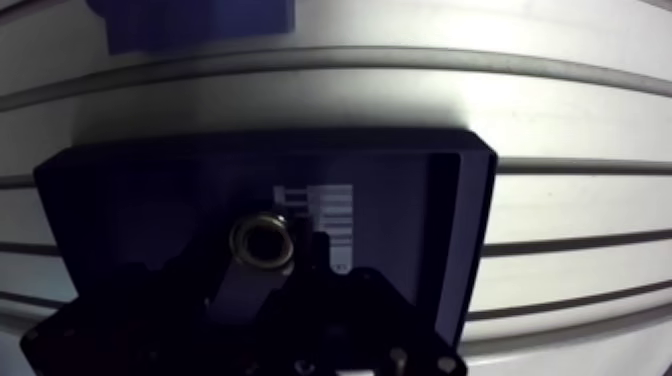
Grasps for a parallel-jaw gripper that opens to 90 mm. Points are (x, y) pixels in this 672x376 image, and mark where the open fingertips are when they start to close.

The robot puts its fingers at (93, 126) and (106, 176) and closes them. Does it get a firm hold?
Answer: No

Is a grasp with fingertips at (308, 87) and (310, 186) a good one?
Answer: Yes

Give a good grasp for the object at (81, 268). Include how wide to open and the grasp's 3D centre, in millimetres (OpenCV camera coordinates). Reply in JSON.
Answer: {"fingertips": [[240, 113], [246, 171]], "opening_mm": 26, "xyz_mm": [-38, -24, 160]}

